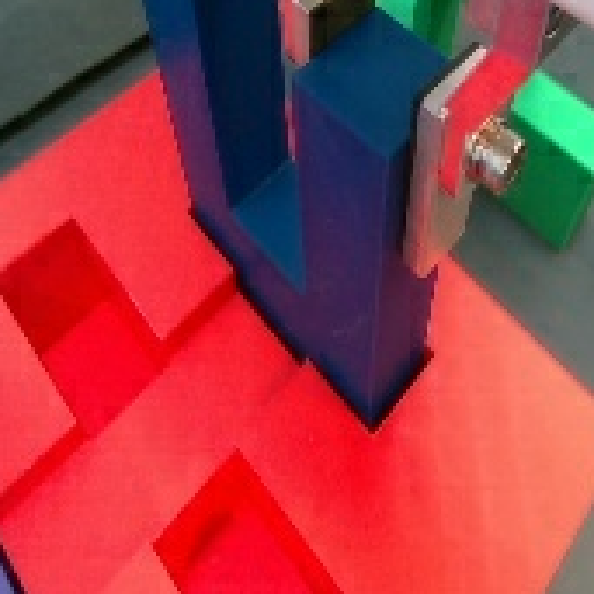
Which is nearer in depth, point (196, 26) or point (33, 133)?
point (196, 26)
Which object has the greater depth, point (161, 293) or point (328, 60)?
point (161, 293)
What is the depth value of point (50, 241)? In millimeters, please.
approx. 227 millimeters
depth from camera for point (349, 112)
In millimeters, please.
approx. 122 millimeters
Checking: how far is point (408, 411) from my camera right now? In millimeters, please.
approx. 185 millimeters
